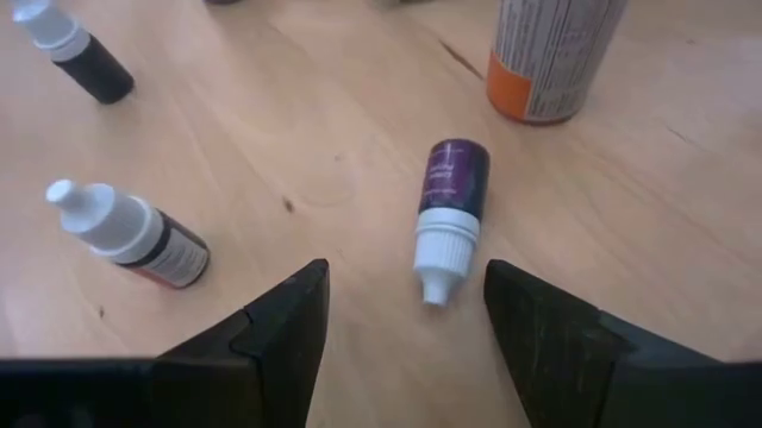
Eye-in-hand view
If this photo were turned upside down, which would then appear higher in it: the orange-bottomed bottle near (549, 55) or the tiny purple bottle near (448, 216)?
=> the tiny purple bottle
Suppose you tipped the photo onto its side so its top edge faced right. Which of the orange-bottomed bottle near (549, 55) or the white cap near (127, 232) would sit nearer the right edge?
=> the orange-bottomed bottle
One person says the tiny purple bottle near (448, 216) is left of the white cap near (127, 232) in the camera view; another says right. Which word did the correct person use: right or left?
=> right
Taking error as where the robot ended minus where it should be, in image x increasing rightward: if it should be at the white cap near (127, 232) but ended at the tiny purple bottle near (448, 216), is the error positive or negative?
=> positive
